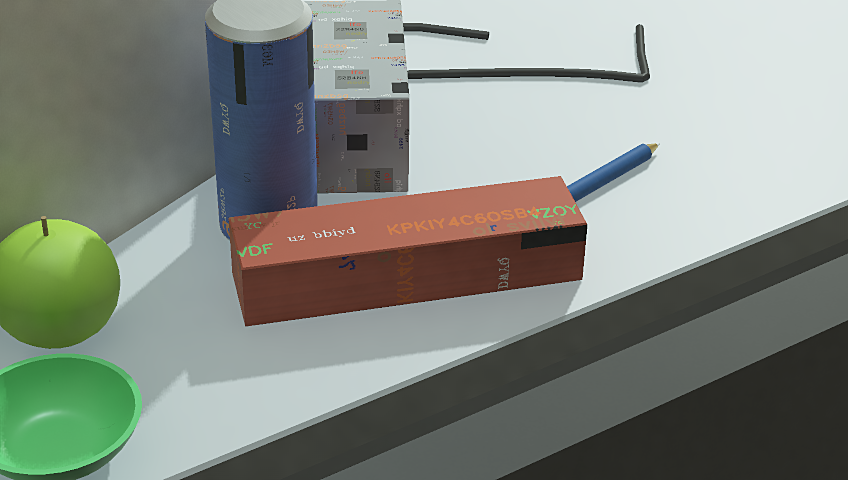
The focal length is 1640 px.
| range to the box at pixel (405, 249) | 81.8 centimetres. |
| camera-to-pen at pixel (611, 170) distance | 92.6 centimetres. |
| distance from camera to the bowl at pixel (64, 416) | 76.3 centimetres. |
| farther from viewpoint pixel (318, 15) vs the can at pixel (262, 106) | Pixel (318, 15). |
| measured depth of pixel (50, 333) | 78.0 centimetres. |
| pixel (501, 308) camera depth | 83.9 centimetres. |
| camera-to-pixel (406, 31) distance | 106.8 centimetres. |
